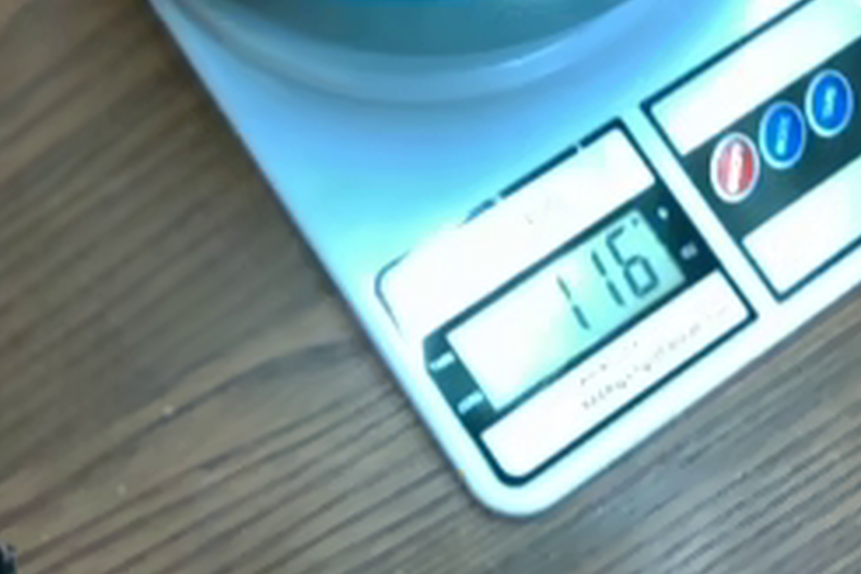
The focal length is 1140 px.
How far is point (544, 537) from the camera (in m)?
0.254
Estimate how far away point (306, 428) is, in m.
0.258
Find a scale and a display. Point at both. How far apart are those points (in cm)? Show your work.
Scale: pixel (589, 204), depth ≈ 25.7 cm
Display: pixel (589, 292), depth ≈ 25.3 cm
Offset in the image plane ≈ 1.9 cm
Depth offset = 25.7 - 25.3 = 0.4 cm
Straight-line distance = √(offset in the image plane² + depth offset²) = √(1.9² + 0.4²) = 1.9 cm
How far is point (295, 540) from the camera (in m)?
0.251
